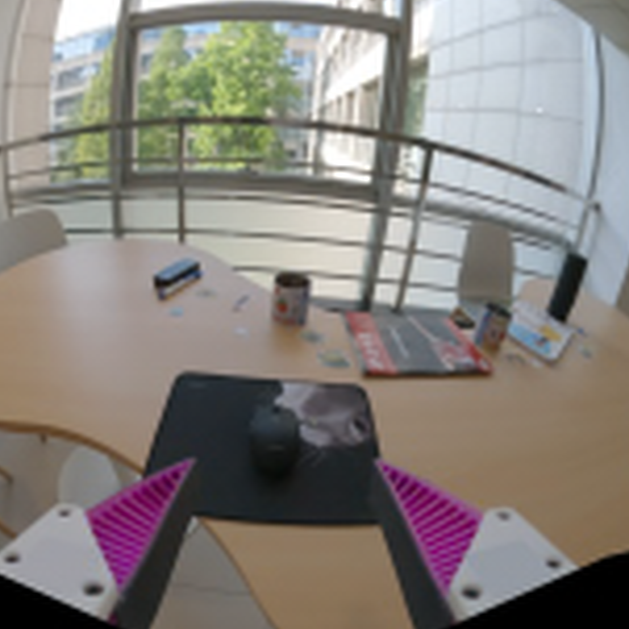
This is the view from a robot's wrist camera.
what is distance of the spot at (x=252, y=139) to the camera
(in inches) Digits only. 68.9
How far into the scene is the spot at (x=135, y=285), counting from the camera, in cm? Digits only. 79.7
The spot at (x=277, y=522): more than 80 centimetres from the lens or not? Nope.
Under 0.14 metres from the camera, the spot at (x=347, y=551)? Nope.
